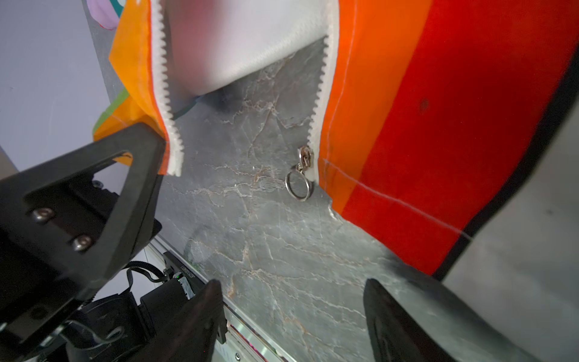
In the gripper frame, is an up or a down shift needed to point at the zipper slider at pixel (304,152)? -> Up.
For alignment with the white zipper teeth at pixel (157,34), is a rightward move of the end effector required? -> No.
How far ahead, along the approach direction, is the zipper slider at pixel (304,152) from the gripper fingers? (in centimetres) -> 4.3 cm.
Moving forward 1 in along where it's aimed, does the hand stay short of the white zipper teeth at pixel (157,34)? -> Yes.
